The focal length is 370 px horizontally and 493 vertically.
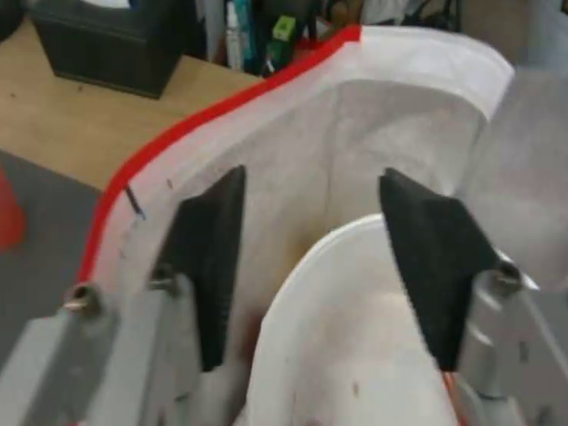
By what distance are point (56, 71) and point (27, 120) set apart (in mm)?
88

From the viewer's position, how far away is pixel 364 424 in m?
0.39

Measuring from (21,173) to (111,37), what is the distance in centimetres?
20.3

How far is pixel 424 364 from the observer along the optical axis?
413 mm

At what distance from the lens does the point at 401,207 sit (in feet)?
0.39

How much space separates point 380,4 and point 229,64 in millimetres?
1032

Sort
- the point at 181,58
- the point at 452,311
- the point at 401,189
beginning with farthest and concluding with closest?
the point at 181,58, the point at 401,189, the point at 452,311

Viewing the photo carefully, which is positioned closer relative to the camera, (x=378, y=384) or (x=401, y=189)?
(x=401, y=189)

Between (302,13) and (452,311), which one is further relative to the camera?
(302,13)

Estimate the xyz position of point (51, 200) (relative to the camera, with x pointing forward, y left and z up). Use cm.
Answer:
(52.3, 32.8, 1.3)

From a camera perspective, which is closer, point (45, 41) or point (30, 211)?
point (30, 211)

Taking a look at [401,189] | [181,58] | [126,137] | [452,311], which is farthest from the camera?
[181,58]

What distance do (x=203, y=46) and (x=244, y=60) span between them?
11.1 cm

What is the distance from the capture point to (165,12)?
598 mm

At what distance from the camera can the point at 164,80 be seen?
0.64m

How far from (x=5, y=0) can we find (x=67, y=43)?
0.20 meters

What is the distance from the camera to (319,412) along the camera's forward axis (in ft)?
1.28

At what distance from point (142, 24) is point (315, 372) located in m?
0.47

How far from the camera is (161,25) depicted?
23.42 inches

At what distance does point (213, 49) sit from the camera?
39.27 inches

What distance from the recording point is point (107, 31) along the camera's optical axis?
1.878 feet

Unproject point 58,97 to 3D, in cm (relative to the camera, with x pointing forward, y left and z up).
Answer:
(63.0, 38.5, 14.9)

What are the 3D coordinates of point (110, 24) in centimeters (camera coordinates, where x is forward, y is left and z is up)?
(57.6, 27.2, 22.2)
